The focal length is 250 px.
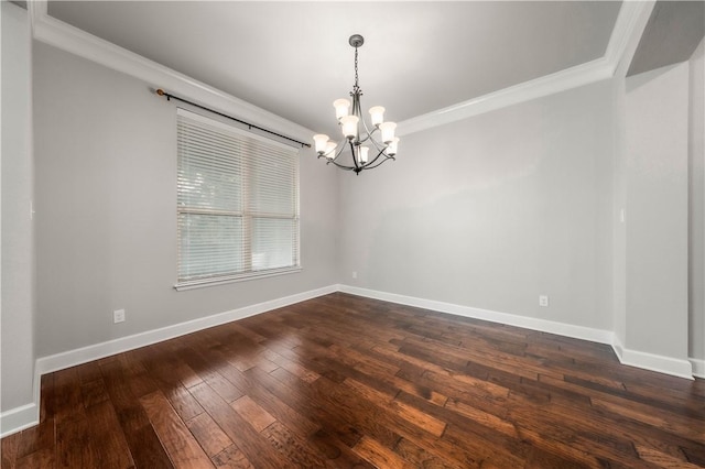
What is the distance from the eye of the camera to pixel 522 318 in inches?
113

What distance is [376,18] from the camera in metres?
1.92

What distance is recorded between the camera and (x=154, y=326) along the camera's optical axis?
247cm

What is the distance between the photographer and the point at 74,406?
5.11 ft

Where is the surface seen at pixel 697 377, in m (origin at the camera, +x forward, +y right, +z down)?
(1.90, 2.67, 1.10)

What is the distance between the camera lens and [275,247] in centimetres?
366

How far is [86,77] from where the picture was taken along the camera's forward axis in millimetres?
2129

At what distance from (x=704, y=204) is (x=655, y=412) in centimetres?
163

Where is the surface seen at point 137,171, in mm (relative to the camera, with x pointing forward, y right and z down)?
(2373, -2075, -610)

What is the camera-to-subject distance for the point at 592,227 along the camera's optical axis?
8.30 ft

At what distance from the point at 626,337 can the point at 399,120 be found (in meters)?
3.46

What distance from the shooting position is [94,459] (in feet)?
3.92

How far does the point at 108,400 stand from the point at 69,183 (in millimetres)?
1738

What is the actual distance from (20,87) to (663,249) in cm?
453

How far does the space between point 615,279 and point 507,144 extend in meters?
1.76

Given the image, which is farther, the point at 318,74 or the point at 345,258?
the point at 345,258

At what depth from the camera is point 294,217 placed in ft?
12.8

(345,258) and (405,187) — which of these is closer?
(405,187)

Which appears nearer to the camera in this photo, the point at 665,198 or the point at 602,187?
the point at 665,198

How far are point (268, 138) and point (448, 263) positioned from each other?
308cm

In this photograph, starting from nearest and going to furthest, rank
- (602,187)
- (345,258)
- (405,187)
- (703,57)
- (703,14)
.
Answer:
(703,14)
(703,57)
(602,187)
(405,187)
(345,258)

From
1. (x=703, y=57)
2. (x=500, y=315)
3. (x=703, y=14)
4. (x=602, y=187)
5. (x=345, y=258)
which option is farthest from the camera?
(x=345, y=258)

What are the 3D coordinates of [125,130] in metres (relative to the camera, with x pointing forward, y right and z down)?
(2.31, -2.14, -0.98)
